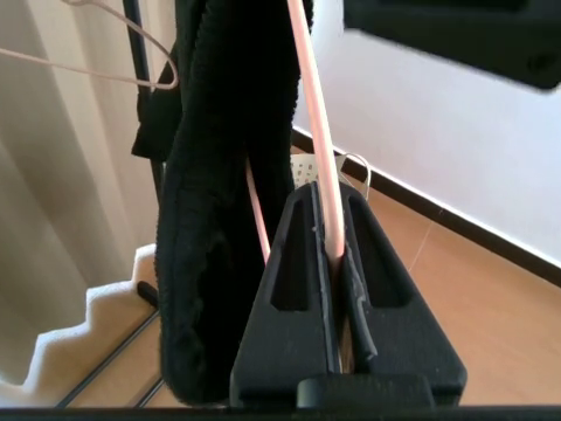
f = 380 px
1. I'd like the distance from the camera to the spot at <554, 338>. (in m) Leave out the unit.
1.25
2. How distant is the spot at <525, 184> from the spot at <421, 201> in m? Leave out the unit.
0.39
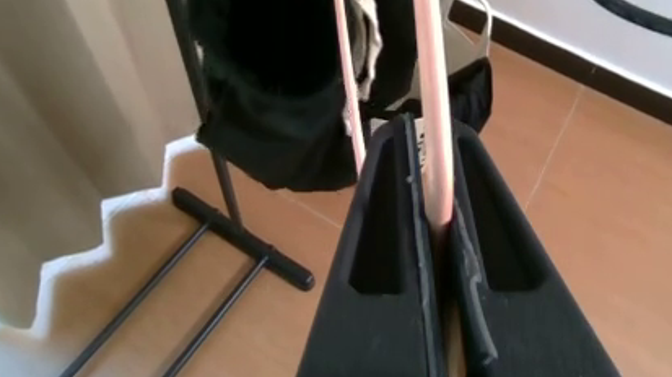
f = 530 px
3. I'd like the distance from the camera to the spot at <612, 221>. (in m) Leave out the unit.
1.24
4. How distant is the spot at <519, 44> from the spot at <277, 338> in m? Leave out the unit.
1.07
